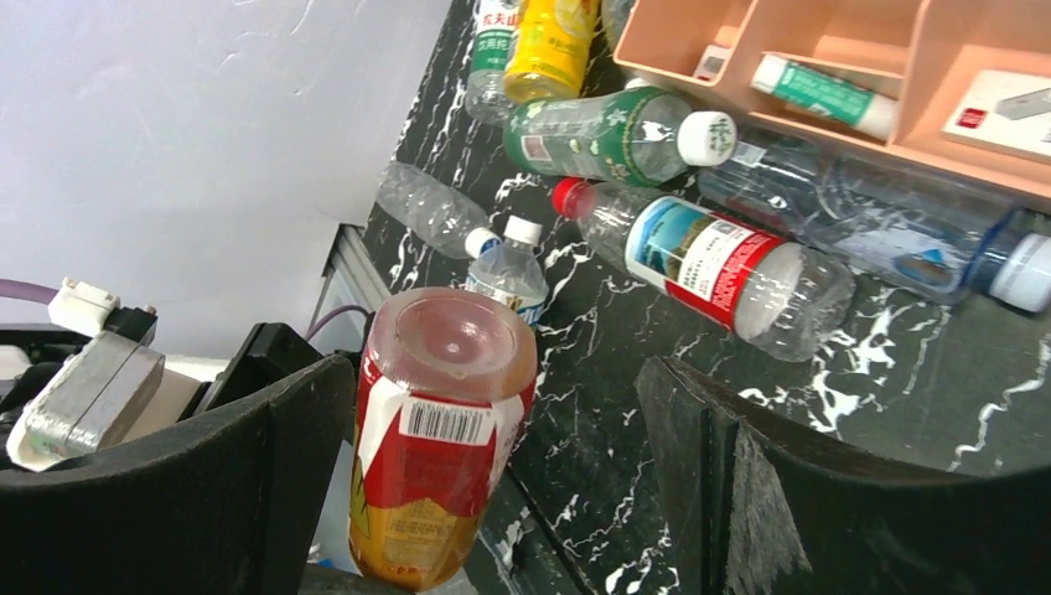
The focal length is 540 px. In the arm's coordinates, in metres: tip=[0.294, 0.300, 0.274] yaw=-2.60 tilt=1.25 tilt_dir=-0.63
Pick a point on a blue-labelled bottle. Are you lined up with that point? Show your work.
Blue-labelled bottle: pixel (928, 232)
Spot straight below the gripper: (829, 382)
Error right in the picture ~ 0.066 m
Error up in the picture ~ 0.067 m
Picture right, in the arm's axes = (cos(yaw), sin(yaw)) = (cos(-2.60), sin(-2.60)) = (-0.857, -0.516)
Picture up, in the arm's axes = (-sin(yaw), cos(yaw)) = (0.516, -0.857)
Move = error right * picture right + error up * picture up = 0.066 * (-0.857, -0.516) + 0.067 * (0.516, -0.857) = (-0.022, -0.091) m
Goal = tip + move = (0.294, 0.300) + (-0.022, -0.091) = (0.272, 0.209) m
Length of the move = sqrt((-0.022)**2 + (-0.091)**2) = 0.094 m
Lined up (within 0.02 m)? 0.094 >= 0.02, so no
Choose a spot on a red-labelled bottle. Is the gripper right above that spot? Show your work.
Red-labelled bottle: pixel (446, 383)
Spot straight below the gripper: (829, 382)
Error right in the picture ~ -0.046 m
Error up in the picture ~ -0.003 m
Picture right, in the arm's axes = (cos(yaw), sin(yaw)) = (cos(-2.60), sin(-2.60)) = (-0.857, -0.516)
Picture up, in the arm's axes = (-sin(yaw), cos(yaw)) = (0.516, -0.857)
Move = error right * picture right + error up * picture up = -0.046 * (-0.857, -0.516) + (-0.003) * (0.516, -0.857) = (0.038, 0.026) m
Goal = tip + move = (0.294, 0.300) + (0.038, 0.026) = (0.332, 0.326) m
Length of the move = sqrt(0.038**2 + 0.026**2) = 0.046 m
Lined up (within 0.02 m)? 0.046 >= 0.02, so no
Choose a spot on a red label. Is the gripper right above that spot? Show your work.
Red label: pixel (972, 117)
Spot straight below the gripper: (829, 382)
Error right in the picture ~ 0.089 m
Error up in the picture ~ 0.118 m
Picture right, in the arm's axes = (cos(yaw), sin(yaw)) = (cos(-2.60), sin(-2.60)) = (-0.857, -0.516)
Picture up, in the arm's axes = (-sin(yaw), cos(yaw)) = (0.516, -0.857)
Move = error right * picture right + error up * picture up = 0.089 * (-0.857, -0.516) + 0.118 * (0.516, -0.857) = (-0.015, -0.147) m
Goal = tip + move = (0.294, 0.300) + (-0.015, -0.147) = (0.279, 0.153) m
Length of the move = sqrt((-0.015)**2 + (-0.147)**2) = 0.148 m
Lined up (within 0.02 m)? 0.148 >= 0.02, so no
